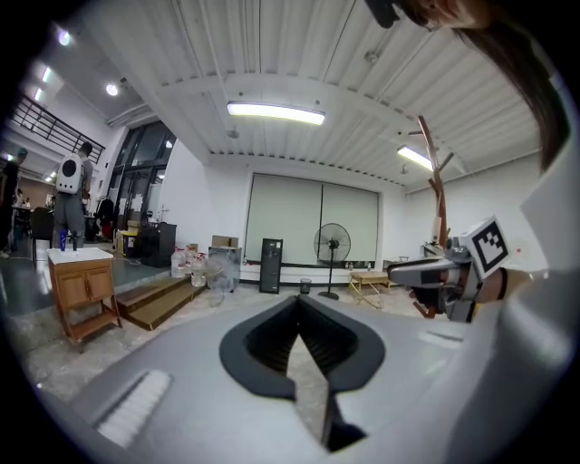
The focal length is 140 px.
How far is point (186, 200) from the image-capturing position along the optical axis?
8.546ft

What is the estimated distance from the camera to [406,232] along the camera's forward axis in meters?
3.249

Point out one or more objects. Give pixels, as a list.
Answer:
- forked post (438, 194)

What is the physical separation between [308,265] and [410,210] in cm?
329.7

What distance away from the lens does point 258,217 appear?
3000 millimetres

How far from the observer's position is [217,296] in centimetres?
193.2

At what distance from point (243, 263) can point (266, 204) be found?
141.2 centimetres

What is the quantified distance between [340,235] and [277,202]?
5.122ft

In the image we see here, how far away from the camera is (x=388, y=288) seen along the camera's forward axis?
2651 millimetres

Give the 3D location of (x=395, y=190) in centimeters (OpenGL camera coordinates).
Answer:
(292.3, 112.7, -325.7)

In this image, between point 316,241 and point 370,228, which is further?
point 370,228

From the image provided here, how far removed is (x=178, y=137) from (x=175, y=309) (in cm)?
262.1

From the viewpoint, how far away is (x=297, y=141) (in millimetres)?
2259

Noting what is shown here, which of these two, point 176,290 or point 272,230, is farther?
point 272,230

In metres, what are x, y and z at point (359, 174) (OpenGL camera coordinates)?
(1.691, 1.420, -3.116)

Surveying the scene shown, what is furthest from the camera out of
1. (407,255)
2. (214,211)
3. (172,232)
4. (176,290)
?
(407,255)

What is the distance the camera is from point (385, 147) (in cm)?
197.1

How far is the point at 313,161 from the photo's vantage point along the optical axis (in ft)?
9.525
